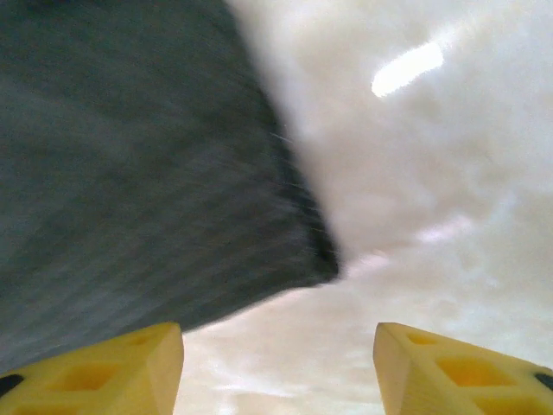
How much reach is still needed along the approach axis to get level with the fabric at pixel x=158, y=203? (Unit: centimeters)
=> The fabric at pixel x=158, y=203 lies ahead of the gripper tips, along the gripper axis, by 8 cm.
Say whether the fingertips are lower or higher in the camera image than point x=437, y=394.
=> The fingertips are higher in the camera image.
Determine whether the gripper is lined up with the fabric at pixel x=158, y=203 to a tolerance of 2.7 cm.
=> No
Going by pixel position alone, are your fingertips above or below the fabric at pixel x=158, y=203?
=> The fingertips appear below the fabric at pixel x=158, y=203 in the picture.
